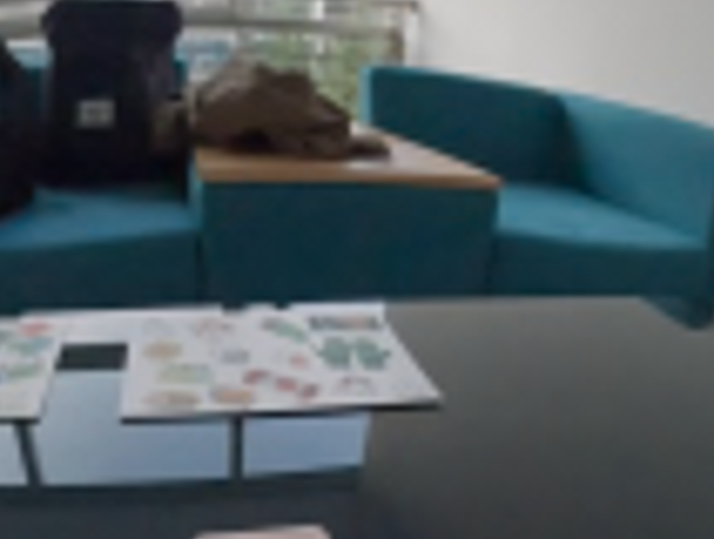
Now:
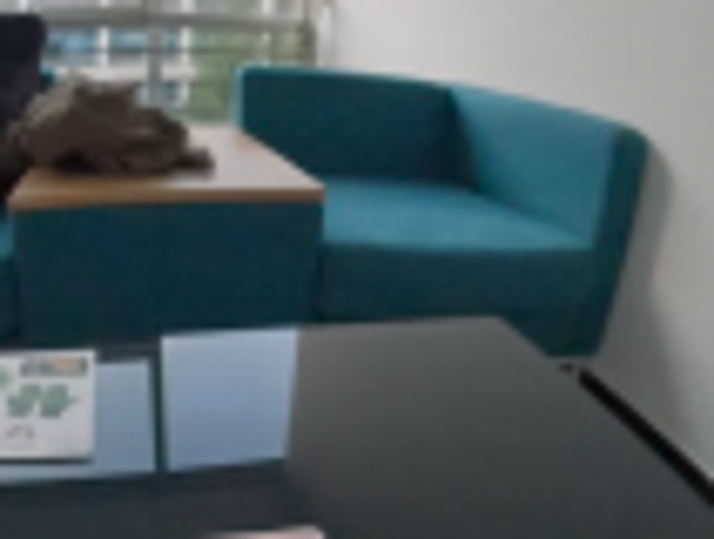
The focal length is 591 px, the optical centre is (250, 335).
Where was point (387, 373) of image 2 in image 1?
[625, 337]
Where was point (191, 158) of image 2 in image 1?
[365, 144]
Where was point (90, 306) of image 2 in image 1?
[277, 284]
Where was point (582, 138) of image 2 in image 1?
[693, 144]
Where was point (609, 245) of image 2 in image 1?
out of view
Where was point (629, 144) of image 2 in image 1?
out of view
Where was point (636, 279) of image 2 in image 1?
out of view
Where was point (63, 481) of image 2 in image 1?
[422, 424]
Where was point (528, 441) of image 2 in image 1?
out of view
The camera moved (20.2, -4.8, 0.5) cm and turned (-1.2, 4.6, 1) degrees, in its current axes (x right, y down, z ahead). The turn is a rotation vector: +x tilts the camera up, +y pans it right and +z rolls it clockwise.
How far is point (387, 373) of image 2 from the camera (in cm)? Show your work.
In image 1: (625, 337)
Lens distortion: too large to triangulate
Depth by eye ≈ 50.9 cm
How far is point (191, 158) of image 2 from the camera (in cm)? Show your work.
In image 1: (365, 144)
Lens distortion: too large to triangulate
Depth by eye ≈ 91.9 cm
